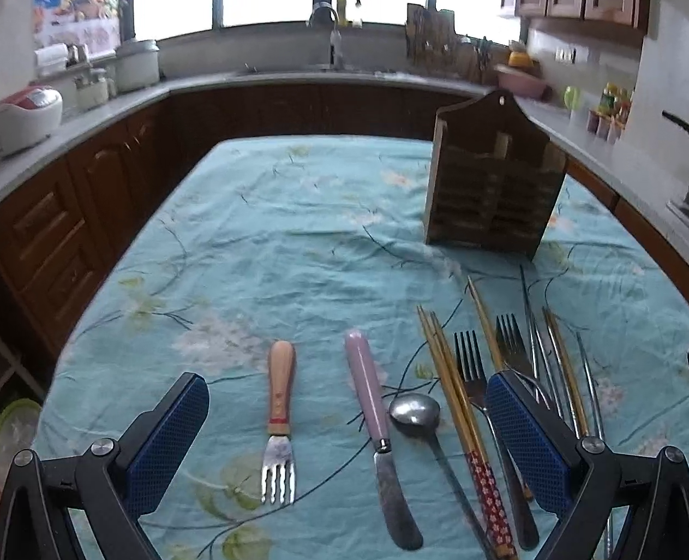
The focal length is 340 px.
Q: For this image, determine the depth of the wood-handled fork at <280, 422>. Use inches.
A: roughly 8.1 inches
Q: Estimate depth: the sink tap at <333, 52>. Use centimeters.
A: roughly 148.4 centimeters
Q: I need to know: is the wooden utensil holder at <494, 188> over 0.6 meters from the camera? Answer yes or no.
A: no
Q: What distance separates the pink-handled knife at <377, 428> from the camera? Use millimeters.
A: roughly 206 millimeters
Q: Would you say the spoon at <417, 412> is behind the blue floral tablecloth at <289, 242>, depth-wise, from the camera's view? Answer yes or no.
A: no
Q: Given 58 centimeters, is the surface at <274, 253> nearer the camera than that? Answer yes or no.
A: yes
